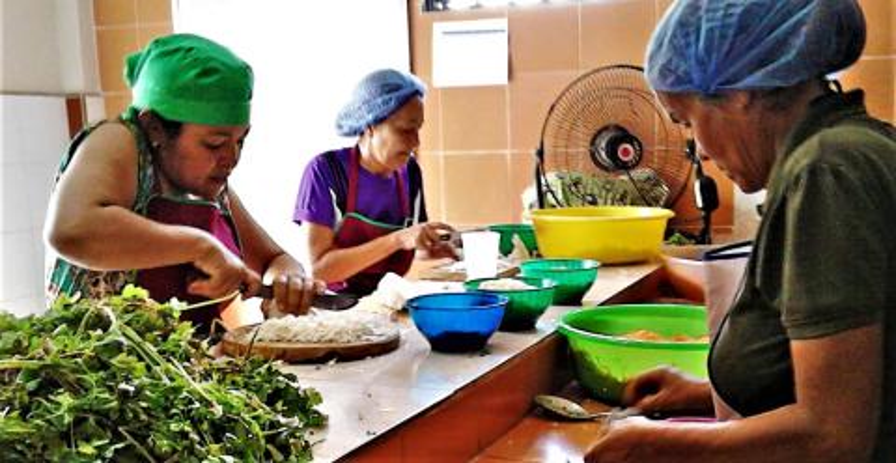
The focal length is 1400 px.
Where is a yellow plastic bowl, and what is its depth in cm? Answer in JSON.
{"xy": [602, 232], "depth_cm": 379.0}
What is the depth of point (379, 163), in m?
4.07
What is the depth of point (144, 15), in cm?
524.5
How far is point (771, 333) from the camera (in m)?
2.23
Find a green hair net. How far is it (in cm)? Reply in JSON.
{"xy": [191, 81], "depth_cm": 294.8}
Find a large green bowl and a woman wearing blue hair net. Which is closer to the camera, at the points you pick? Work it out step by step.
Large green bowl: pixel (628, 353), depth ≈ 278.8 cm
Woman wearing blue hair net: pixel (370, 189), depth ≈ 410.2 cm
Compare the depths: 278.8 < 410.2
Closer: large green bowl
